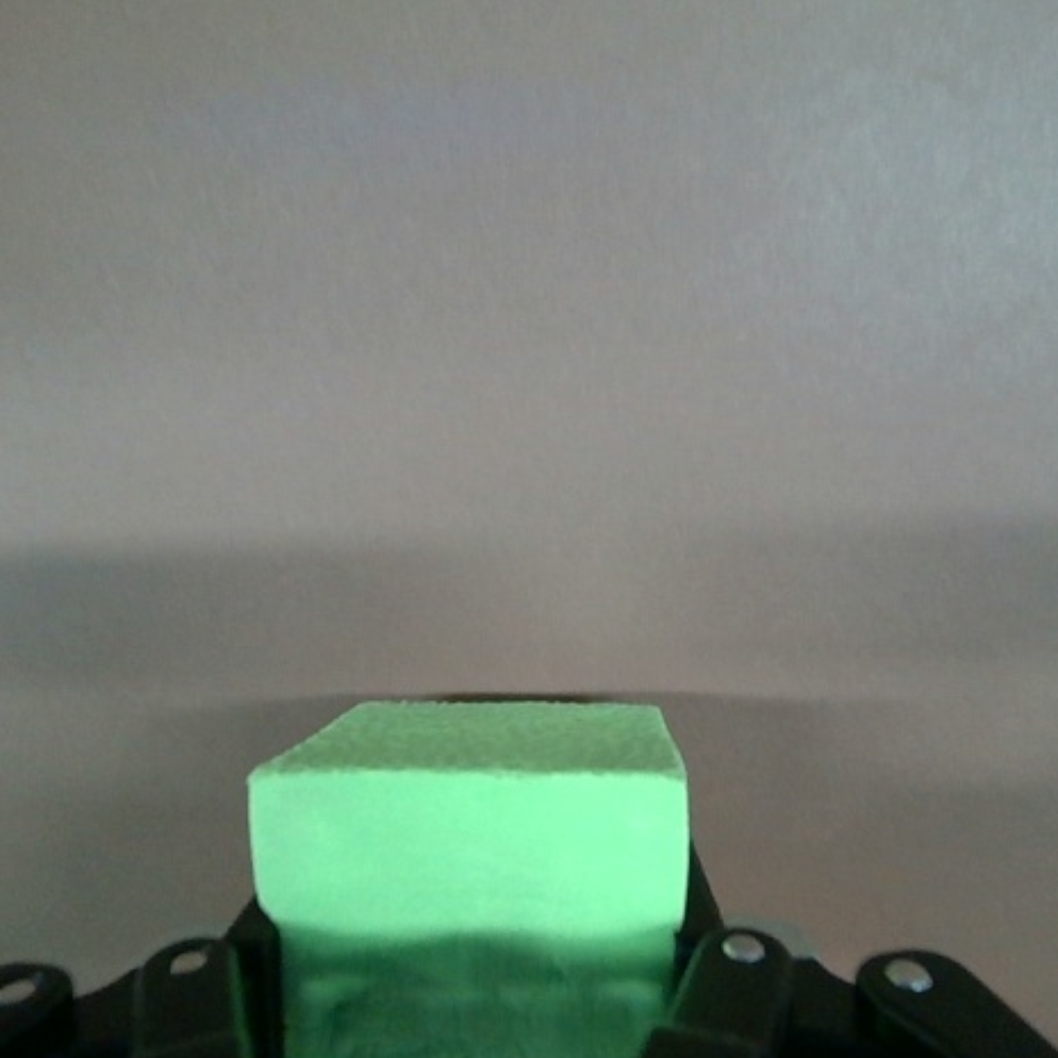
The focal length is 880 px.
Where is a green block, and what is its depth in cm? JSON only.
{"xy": [472, 865], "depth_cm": 11.6}
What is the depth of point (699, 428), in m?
0.19
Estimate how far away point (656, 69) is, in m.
0.18
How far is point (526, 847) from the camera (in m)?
0.12
